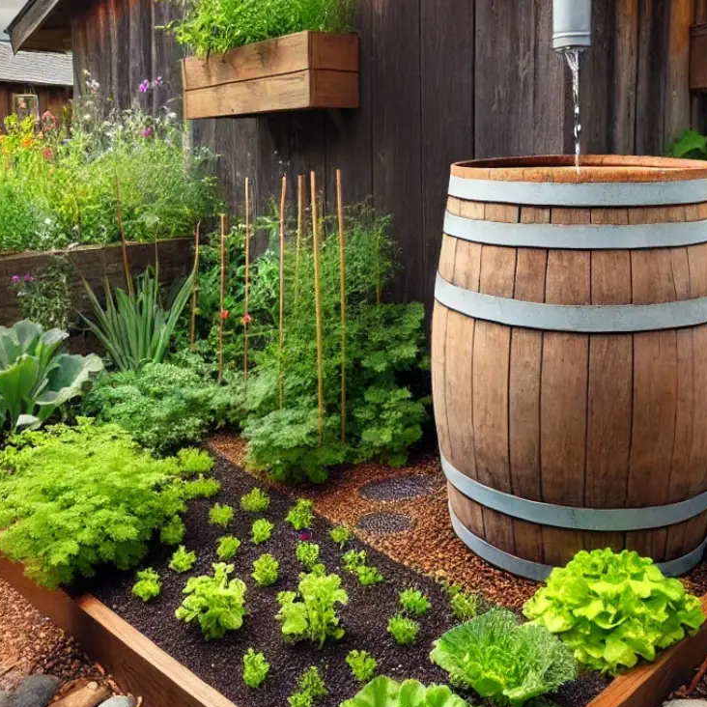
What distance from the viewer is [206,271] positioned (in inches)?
178

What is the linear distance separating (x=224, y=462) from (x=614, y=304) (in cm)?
186

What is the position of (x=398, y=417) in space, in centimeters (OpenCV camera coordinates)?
(18, 26, 325)

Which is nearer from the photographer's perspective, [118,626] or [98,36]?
[118,626]

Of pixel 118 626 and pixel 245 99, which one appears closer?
pixel 118 626

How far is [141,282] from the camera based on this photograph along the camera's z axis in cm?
437

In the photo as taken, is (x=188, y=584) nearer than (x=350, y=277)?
Yes

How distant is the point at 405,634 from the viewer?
7.02 ft

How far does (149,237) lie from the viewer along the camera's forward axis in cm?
450

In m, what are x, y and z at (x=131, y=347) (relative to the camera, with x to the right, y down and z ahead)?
(-1.14, -0.04, 4.02)

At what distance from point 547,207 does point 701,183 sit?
47 cm

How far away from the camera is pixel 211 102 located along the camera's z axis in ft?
13.1

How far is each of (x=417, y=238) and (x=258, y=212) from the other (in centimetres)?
132

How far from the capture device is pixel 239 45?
3.73 meters

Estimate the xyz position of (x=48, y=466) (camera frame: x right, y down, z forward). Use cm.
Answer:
(-100, 37, 258)

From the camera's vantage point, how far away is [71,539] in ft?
7.65

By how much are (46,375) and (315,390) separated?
4.19 ft

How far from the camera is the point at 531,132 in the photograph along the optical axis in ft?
9.94

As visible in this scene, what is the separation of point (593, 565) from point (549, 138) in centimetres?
161

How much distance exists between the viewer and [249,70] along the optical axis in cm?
369

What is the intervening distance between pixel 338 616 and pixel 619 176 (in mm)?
1461

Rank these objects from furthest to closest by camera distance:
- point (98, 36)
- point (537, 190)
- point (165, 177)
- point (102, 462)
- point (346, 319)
point (98, 36)
point (165, 177)
point (346, 319)
point (102, 462)
point (537, 190)

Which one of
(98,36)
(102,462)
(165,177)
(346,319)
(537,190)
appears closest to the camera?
(537,190)
